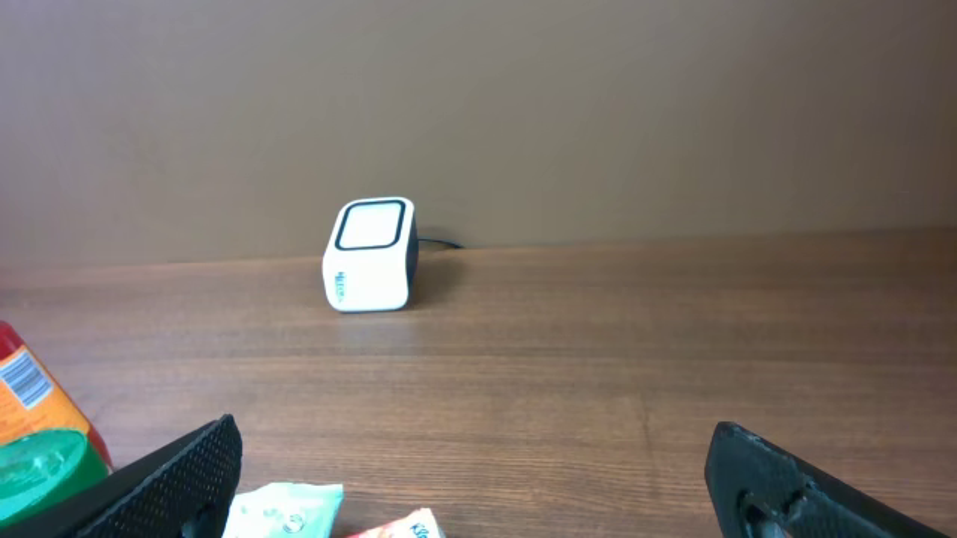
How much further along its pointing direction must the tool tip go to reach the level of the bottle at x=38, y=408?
14.9 centimetres
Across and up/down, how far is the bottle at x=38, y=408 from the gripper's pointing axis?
Left by 25.7 centimetres / down by 12.2 centimetres
